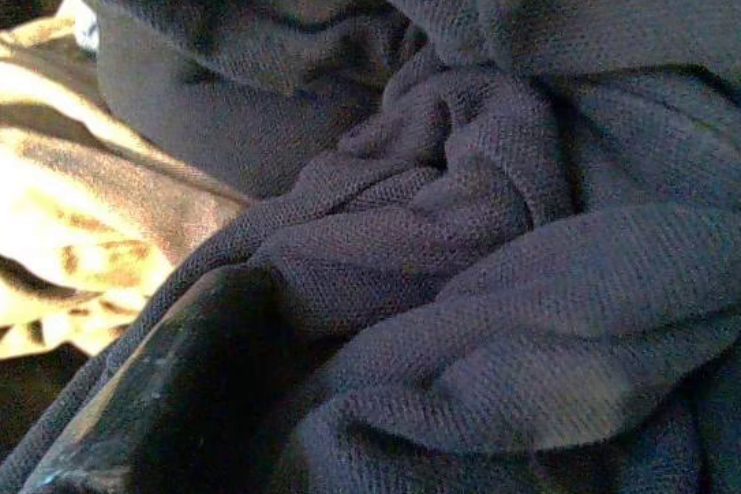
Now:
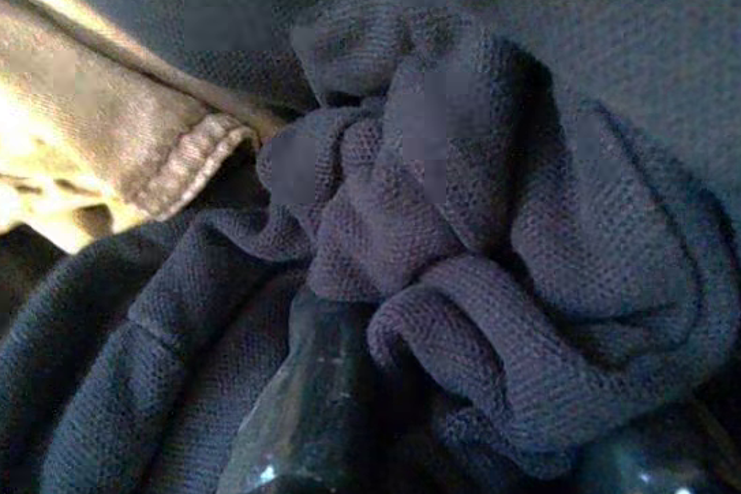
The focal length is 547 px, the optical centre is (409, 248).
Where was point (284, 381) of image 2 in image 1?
on the gripper
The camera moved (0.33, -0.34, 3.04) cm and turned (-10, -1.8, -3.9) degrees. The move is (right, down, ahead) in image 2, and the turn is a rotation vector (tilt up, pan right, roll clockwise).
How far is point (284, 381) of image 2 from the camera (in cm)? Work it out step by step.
Same point in image 1: it moves with the camera, so can't triangulate
Estimated depth: about 6.5 cm
